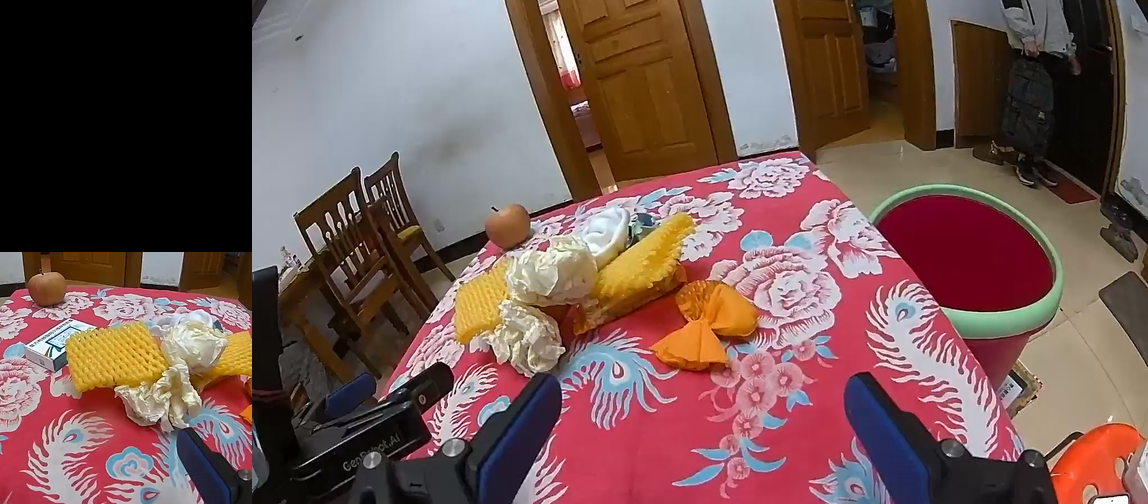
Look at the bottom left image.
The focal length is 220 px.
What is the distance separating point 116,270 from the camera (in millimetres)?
1862

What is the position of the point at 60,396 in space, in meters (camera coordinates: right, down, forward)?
(-0.066, 0.019, 0.217)

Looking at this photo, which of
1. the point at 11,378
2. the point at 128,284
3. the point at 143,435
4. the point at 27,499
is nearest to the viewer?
the point at 27,499

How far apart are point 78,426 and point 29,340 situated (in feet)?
0.529

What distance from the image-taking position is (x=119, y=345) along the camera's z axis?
19.4cm

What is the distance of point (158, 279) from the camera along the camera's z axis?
175.4 centimetres

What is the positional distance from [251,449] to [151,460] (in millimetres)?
109

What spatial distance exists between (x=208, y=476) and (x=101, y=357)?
0.134 metres

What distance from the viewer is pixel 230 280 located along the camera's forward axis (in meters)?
2.780

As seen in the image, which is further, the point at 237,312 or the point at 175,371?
the point at 237,312

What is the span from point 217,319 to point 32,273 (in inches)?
67.23

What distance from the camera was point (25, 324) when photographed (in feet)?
1.044

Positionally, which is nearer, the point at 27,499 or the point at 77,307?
the point at 27,499

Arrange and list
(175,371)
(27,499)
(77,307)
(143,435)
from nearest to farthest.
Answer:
(27,499) → (175,371) → (143,435) → (77,307)

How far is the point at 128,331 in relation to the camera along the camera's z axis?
0.655ft

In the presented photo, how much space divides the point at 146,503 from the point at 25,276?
6.305 ft

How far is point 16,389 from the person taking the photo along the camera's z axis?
0.214 metres

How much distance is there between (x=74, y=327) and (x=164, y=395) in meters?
0.166

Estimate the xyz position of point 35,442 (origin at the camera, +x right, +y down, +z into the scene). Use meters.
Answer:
(-0.076, 0.057, 0.173)

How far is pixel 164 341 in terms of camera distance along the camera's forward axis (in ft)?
0.608

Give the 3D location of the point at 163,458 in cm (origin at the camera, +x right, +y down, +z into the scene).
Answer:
(3.4, 6.9, 17.9)

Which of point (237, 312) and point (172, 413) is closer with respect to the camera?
point (172, 413)

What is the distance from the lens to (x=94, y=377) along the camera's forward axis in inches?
7.11
